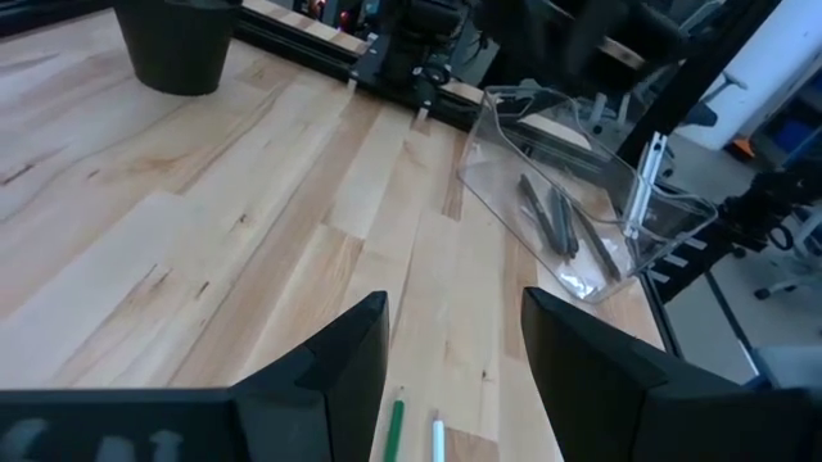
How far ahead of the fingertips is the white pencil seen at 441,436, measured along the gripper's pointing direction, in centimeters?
That'd be 10.9 cm.
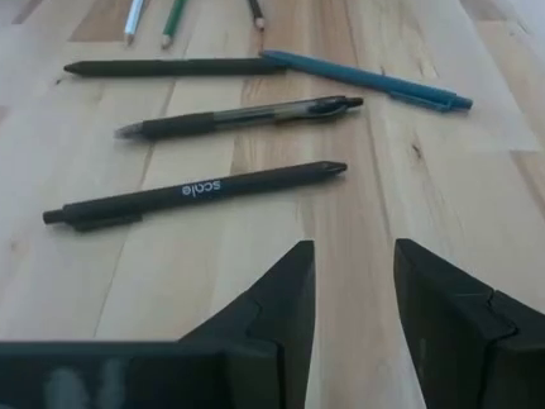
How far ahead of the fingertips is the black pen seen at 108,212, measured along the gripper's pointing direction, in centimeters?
That'd be 7.7 cm.
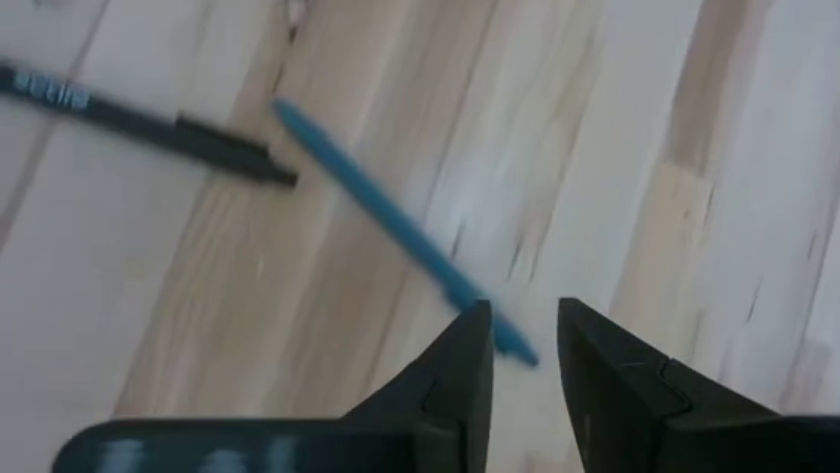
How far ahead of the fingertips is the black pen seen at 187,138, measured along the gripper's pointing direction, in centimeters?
That'd be 6.2 cm.
